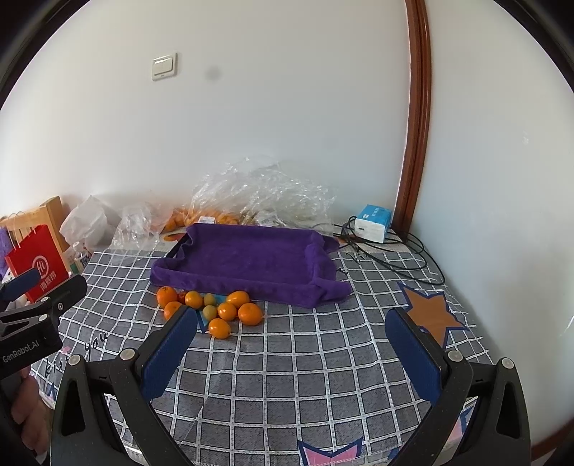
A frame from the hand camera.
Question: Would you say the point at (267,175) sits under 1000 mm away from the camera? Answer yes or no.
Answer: yes

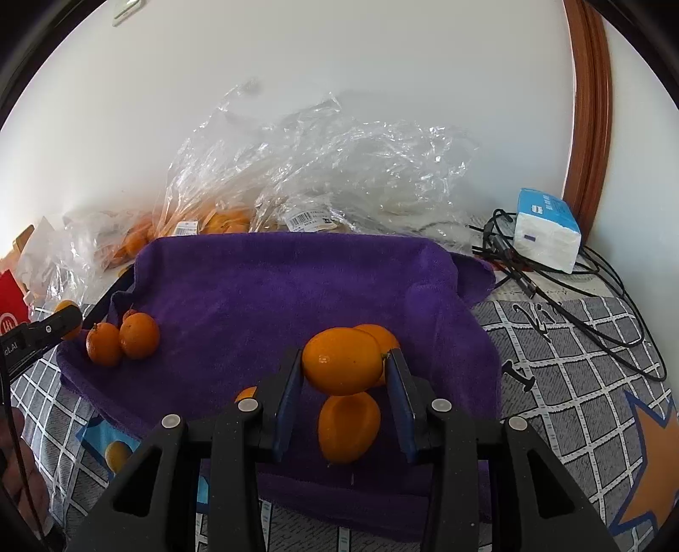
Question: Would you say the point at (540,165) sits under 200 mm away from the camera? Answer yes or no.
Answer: no

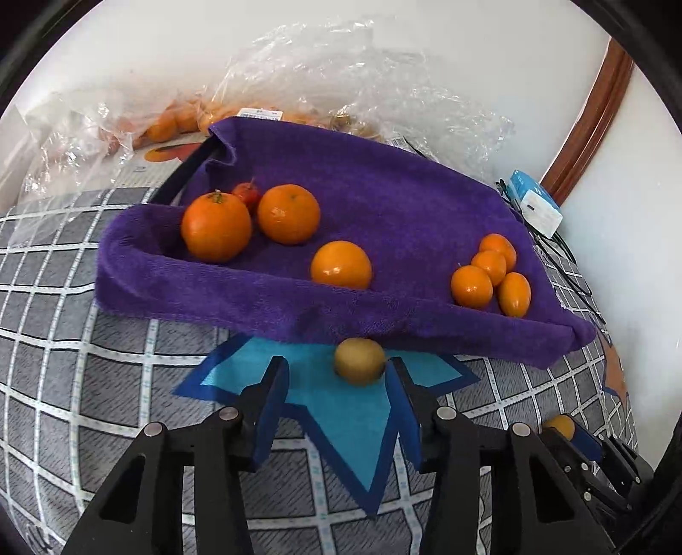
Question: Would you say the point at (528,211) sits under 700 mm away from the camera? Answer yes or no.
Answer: yes

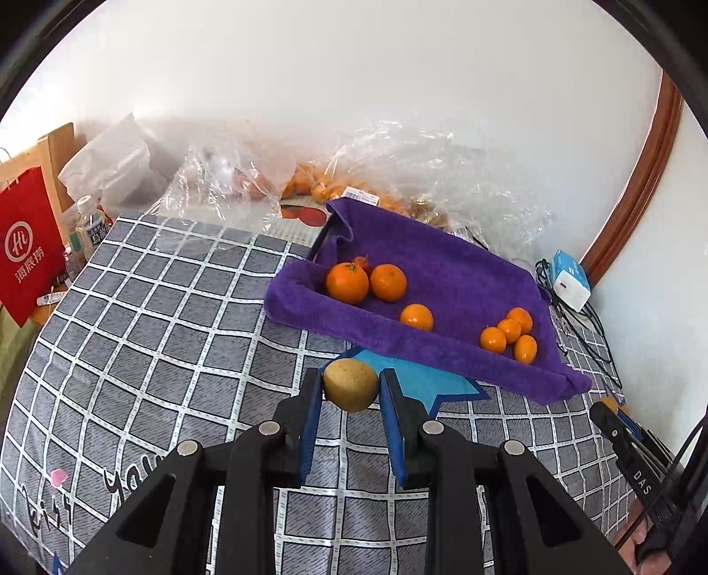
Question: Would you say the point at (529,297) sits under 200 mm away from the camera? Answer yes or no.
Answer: no

